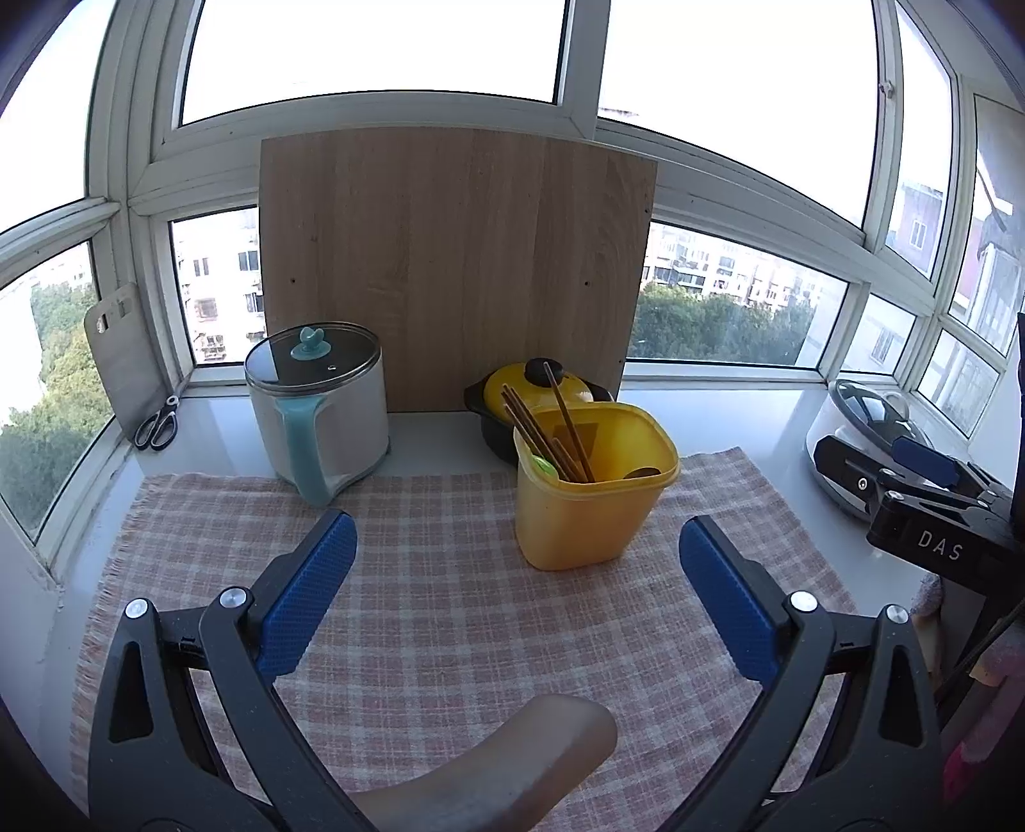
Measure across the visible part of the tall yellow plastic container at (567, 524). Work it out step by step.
Actual span ≈ 16.6 cm
Opposite edges: (596, 402), (597, 562)
Span in the image = √((597 − 596)² + (562 − 402)²) = 160 px
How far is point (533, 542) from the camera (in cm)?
36.8
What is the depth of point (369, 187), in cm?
42.4
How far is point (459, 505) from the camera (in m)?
0.449
